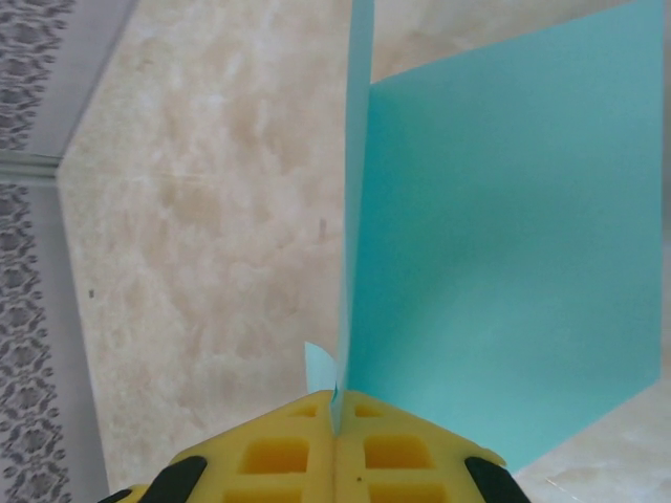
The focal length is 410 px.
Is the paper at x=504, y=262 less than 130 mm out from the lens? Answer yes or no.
No

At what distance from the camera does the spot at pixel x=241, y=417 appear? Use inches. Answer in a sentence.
The camera sees the spot at pixel x=241, y=417 at a depth of 12.7 in.

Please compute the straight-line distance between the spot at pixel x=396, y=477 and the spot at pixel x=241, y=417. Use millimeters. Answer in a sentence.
The vector from the spot at pixel x=396, y=477 to the spot at pixel x=241, y=417 has a length of 292 mm.

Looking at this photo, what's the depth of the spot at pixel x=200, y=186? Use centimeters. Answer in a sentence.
In camera coordinates, the spot at pixel x=200, y=186 has a depth of 34.6 cm.

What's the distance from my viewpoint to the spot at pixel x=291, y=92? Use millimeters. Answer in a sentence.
The depth of the spot at pixel x=291, y=92 is 266 mm.

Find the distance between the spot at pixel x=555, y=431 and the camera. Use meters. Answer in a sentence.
The depth of the spot at pixel x=555, y=431 is 0.168 m.

